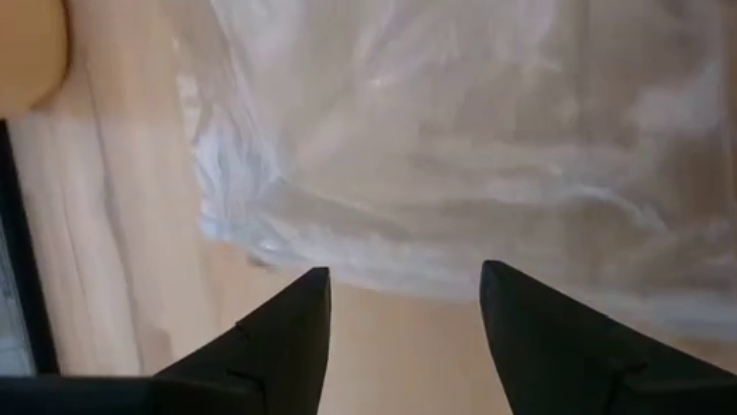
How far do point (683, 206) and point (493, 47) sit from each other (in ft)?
0.208

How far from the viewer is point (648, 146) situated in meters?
0.113

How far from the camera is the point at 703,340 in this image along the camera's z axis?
0.113 m

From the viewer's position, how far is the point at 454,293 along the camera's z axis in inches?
5.97

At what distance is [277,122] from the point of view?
0.609 feet

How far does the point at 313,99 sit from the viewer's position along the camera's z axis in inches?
6.78

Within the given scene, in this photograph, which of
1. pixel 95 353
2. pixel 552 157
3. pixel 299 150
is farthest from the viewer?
pixel 95 353

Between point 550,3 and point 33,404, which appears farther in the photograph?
point 550,3

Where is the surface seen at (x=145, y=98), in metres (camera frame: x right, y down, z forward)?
(-0.118, -0.058, 0.240)

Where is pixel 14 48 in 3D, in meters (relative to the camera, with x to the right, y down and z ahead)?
(-0.201, -0.090, 0.255)

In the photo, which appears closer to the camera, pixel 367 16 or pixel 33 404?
pixel 33 404

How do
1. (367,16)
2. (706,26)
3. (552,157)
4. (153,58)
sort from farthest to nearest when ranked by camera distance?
(153,58) > (367,16) > (552,157) > (706,26)

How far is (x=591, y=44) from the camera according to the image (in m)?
0.116

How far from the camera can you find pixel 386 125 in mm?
155

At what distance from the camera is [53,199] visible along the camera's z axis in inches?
13.39

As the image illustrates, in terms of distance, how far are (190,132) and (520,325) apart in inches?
7.41

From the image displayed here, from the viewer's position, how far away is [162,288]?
0.866 ft

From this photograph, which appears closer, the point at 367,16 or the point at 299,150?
the point at 367,16

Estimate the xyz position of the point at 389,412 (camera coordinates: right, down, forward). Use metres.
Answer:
(0.008, 0.080, 0.177)

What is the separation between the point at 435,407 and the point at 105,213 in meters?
0.241

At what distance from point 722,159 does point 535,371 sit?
70mm

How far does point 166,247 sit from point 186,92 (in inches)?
3.49

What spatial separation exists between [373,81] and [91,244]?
0.258 m
